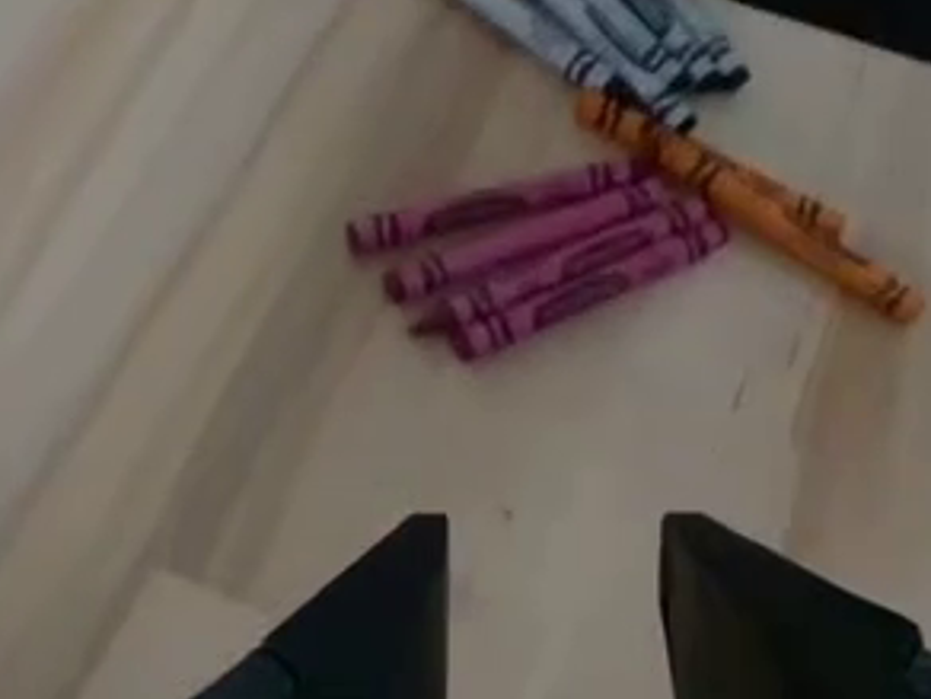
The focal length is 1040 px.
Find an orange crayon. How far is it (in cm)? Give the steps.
Pixel: (709, 173)
Edges: (586, 94), (922, 302)
Span in the image = sqrt((922 - 586)^2 + (302 - 94)^2) = 395 px
Physical span ≈ 10.8 cm
Depth = focal length * physical span / span in the image = 1040 * 10.8 / 395 = 28.4 cm
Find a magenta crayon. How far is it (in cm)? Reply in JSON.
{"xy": [476, 209], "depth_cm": 27.1}
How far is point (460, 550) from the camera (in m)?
0.242
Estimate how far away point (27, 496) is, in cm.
23.1
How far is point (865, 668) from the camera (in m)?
0.071
